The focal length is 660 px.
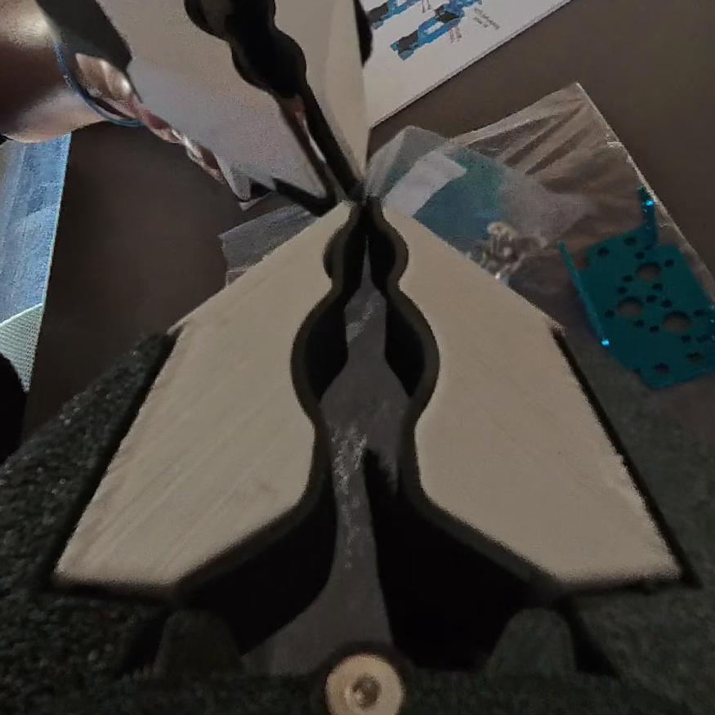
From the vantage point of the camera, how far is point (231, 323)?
9.8 cm

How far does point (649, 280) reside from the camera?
22.0cm

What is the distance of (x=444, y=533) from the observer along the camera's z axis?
0.234 feet

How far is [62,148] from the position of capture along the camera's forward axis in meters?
2.041

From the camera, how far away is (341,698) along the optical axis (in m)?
0.057

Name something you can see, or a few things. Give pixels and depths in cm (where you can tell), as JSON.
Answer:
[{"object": "small clear plastic bag", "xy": [454, 193]}, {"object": "loose blue perforated bracket", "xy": [650, 316], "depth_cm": 21.3}]

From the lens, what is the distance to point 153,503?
7.4 centimetres

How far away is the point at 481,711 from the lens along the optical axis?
5.4 cm
